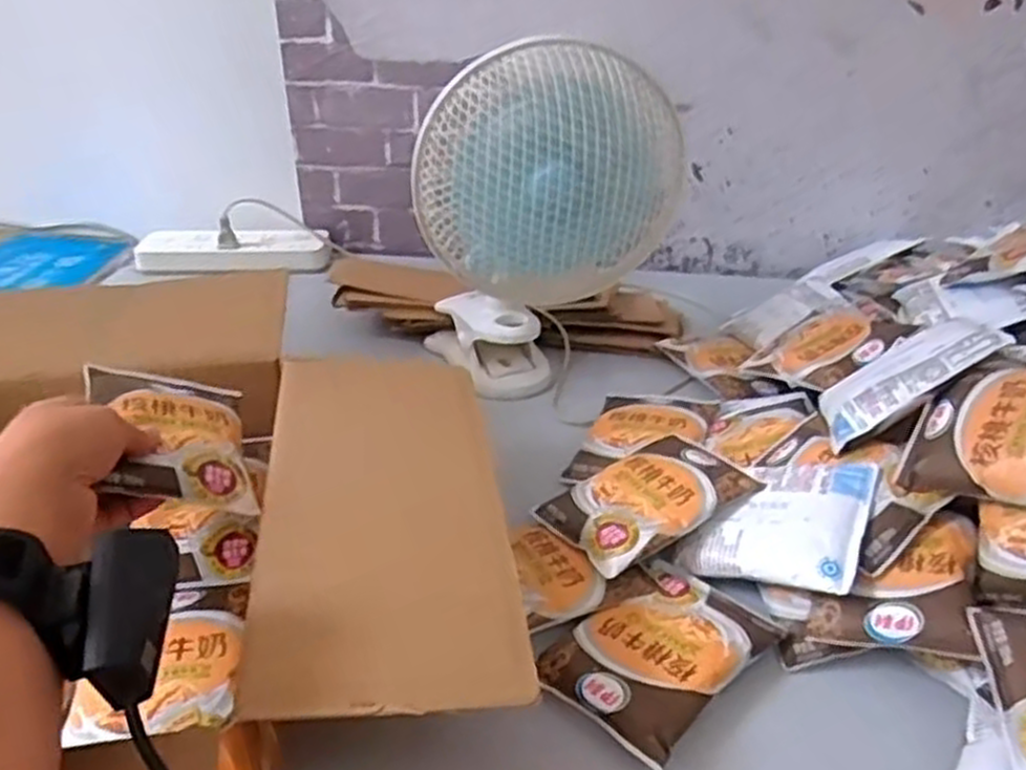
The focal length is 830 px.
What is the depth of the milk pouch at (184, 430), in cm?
51.9
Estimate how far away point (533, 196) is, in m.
0.636
